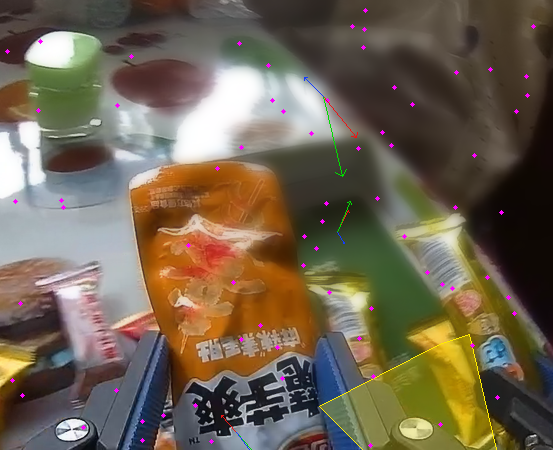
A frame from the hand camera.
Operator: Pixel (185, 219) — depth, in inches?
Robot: Its depth is about 5.6 inches.
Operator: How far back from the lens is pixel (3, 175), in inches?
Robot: It's 10.1 inches away.
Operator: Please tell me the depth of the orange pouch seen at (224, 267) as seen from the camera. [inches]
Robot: It's 5.1 inches away.
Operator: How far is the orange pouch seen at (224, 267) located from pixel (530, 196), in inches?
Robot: Roughly 34.4 inches.
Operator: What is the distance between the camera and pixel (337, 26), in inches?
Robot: Maybe 25.4 inches.
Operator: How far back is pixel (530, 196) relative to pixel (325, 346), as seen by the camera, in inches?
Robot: The gap is 27.6 inches.
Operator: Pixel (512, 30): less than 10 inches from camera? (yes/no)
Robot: No.
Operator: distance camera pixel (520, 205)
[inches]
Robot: Approximately 32.5 inches.
